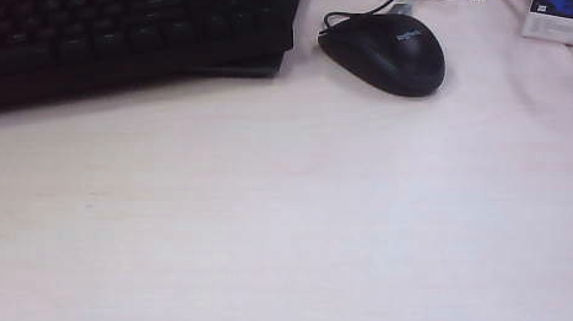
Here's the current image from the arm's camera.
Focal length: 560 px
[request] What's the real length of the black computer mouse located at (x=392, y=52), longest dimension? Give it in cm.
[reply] Roughly 8.5 centimeters at its longest.
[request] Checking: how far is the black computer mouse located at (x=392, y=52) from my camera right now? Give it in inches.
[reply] The depth is 15.1 inches.
